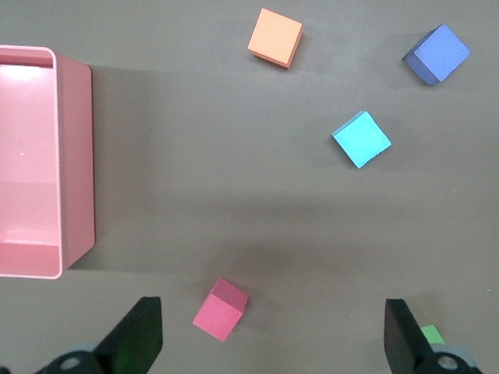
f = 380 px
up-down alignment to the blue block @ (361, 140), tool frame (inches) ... 2.5 up
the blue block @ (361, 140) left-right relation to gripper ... right
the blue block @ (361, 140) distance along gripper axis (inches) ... 15.3
